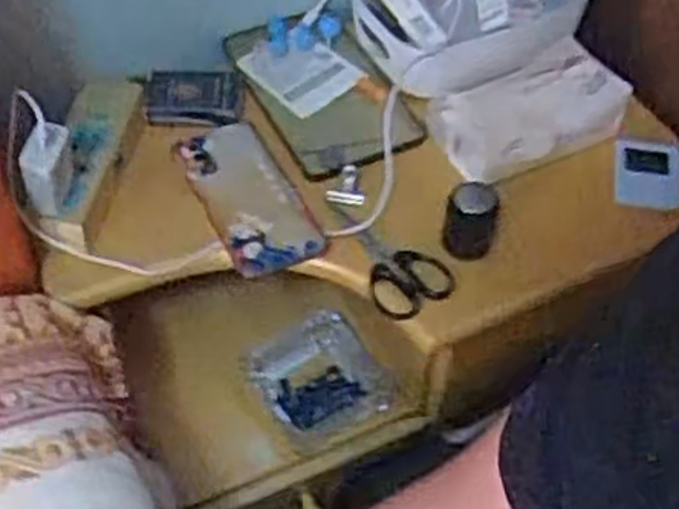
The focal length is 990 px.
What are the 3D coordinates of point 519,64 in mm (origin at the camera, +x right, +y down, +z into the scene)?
(163, -174, 917)

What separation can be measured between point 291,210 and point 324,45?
22.4cm

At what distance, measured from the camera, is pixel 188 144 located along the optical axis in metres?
0.86

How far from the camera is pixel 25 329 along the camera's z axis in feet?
2.33

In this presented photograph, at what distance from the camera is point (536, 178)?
920 mm

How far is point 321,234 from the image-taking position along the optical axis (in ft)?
2.62

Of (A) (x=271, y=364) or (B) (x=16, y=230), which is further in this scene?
(A) (x=271, y=364)

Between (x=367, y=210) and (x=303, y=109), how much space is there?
0.461ft

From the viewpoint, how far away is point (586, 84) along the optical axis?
0.85 metres

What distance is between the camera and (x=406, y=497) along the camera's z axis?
1.424 feet

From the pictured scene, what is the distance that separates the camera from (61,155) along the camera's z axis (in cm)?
74.3

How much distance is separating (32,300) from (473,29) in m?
0.46

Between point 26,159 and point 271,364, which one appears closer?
point 26,159

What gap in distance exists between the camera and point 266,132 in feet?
2.88

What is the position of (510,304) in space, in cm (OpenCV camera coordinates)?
(12.9, 3.8, 77.8)

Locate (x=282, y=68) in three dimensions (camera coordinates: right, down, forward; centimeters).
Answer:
(-5.5, -17.9, 94.1)

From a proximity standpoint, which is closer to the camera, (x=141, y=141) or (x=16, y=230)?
(x=16, y=230)

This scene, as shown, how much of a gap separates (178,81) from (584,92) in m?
0.35

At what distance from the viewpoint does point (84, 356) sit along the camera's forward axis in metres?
0.73

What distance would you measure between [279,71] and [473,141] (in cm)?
21.3

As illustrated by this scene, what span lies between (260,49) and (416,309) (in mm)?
329
